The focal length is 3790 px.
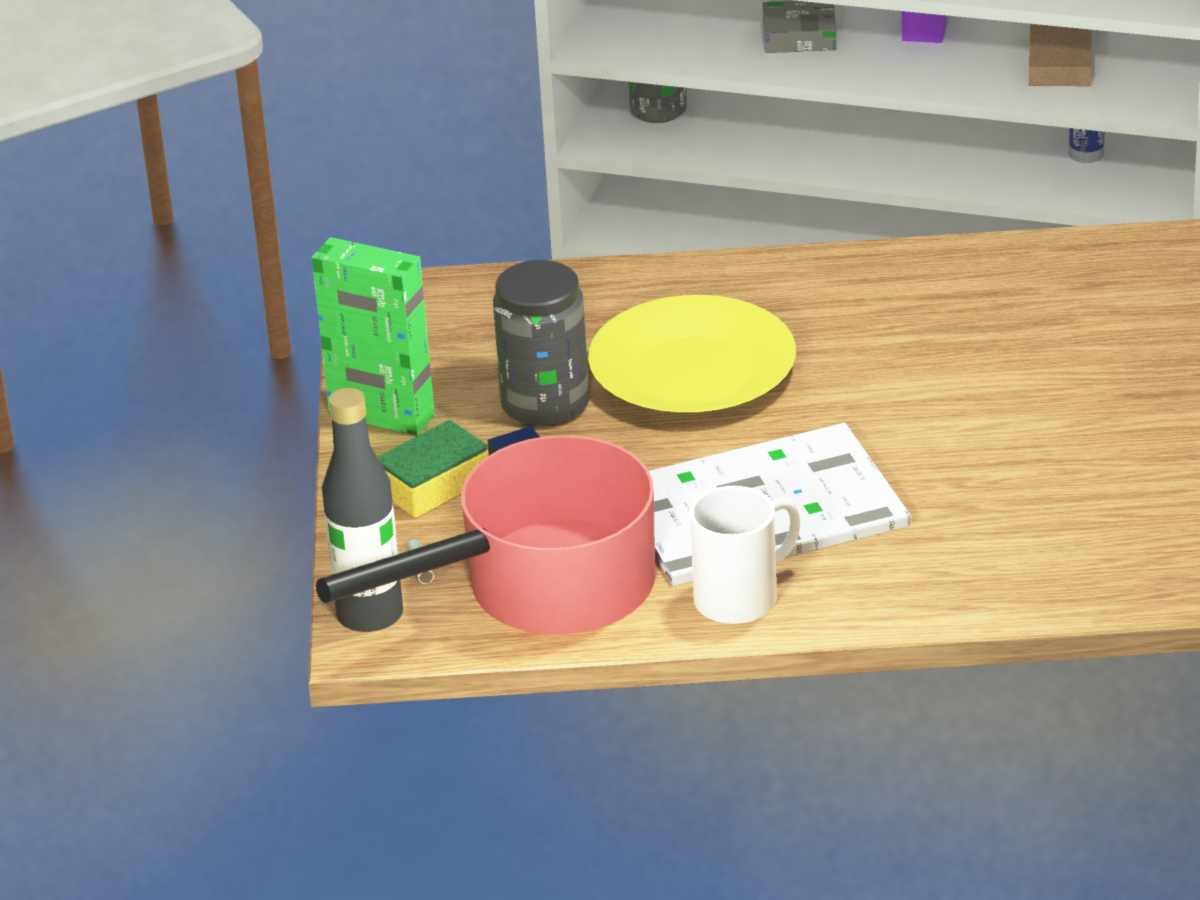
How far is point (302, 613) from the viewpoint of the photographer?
4400 mm

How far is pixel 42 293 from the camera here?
16.350ft

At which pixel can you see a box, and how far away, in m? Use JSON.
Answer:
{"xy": [375, 331], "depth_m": 3.524}

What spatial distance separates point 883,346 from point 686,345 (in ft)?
0.62

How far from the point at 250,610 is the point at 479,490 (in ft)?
3.55

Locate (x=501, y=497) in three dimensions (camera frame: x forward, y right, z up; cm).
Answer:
(341.1, -8.9, -4.3)

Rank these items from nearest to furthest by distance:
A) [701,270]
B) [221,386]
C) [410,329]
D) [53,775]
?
[410,329] < [701,270] < [53,775] < [221,386]

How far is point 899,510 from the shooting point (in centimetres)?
342.5

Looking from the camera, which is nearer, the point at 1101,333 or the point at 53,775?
the point at 1101,333

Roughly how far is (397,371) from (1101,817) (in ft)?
3.27

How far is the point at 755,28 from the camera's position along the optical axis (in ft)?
15.15

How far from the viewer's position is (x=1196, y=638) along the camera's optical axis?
329.5cm

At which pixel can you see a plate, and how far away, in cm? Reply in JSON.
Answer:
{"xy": [692, 353], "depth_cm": 365.9}

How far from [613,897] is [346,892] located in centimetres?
28.4

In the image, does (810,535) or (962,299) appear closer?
(810,535)

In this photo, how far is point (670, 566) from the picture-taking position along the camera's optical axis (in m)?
3.37

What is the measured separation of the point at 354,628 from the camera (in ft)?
10.96

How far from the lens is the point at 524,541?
3.43 metres

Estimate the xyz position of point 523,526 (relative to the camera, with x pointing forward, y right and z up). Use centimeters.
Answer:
(344.3, -7.0, -7.0)
